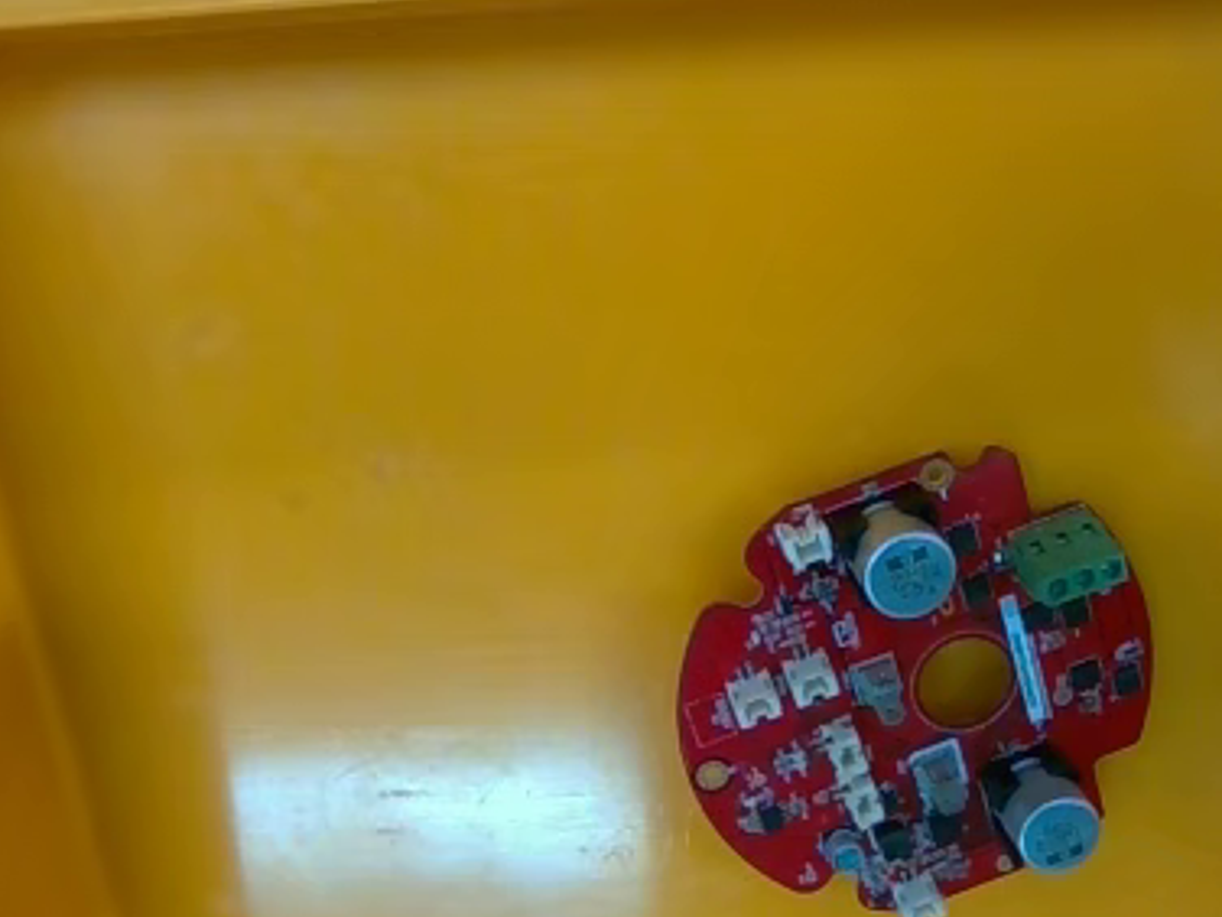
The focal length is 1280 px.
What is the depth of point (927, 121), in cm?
21.1
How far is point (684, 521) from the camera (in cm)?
23.5
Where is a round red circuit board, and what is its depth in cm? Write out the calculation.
Position in the image: (814, 726)
Edge pixels: (690, 779), (1141, 602)
Span in pixels = sqrt((1141 - 690)^2 + (779 - 602)^2) = 484 px
True span ≈ 9.0 cm
Depth = focal length * true span / span in pixels = 1280 * 9.0 / 484 = 23.8 cm
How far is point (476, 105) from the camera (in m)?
0.209
